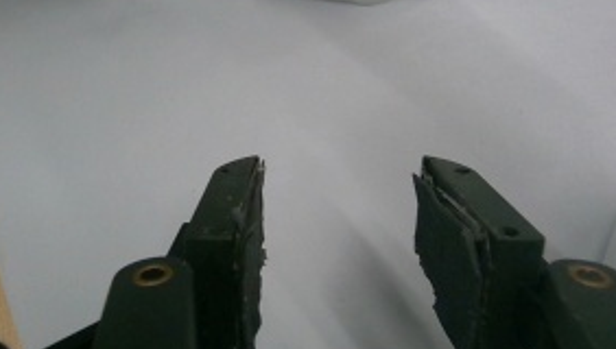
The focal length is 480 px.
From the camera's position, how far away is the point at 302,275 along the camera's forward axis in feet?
0.440

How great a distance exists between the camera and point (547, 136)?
0.501 feet

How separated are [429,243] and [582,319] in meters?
0.036

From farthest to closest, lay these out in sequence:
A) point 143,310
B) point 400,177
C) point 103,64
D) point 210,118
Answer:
point 103,64 → point 210,118 → point 400,177 → point 143,310

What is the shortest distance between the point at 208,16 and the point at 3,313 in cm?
13.6

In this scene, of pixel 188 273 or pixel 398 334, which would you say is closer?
pixel 188 273

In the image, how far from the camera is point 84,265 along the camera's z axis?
14.2 cm

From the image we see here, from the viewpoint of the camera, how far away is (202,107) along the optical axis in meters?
0.172

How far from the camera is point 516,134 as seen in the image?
15.5cm

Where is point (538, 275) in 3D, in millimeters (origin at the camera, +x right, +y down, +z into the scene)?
(35, 15, 72)

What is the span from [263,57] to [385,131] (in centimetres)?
5.9

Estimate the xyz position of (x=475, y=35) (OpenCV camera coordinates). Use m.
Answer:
(0.064, -0.053, 0.181)

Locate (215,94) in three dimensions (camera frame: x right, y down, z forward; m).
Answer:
(-0.035, -0.030, 0.176)

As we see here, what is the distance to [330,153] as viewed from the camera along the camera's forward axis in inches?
6.16

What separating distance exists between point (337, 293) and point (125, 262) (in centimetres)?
6.4

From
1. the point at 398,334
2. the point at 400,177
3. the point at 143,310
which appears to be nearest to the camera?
the point at 143,310

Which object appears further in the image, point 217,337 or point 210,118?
point 210,118

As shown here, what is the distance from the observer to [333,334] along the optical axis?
0.409 ft

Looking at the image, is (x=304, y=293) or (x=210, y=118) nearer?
(x=304, y=293)

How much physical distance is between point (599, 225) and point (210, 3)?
17.0 centimetres

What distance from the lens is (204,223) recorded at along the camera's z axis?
0.253ft

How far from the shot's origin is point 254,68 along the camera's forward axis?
0.595 ft

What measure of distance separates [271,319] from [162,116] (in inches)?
3.39
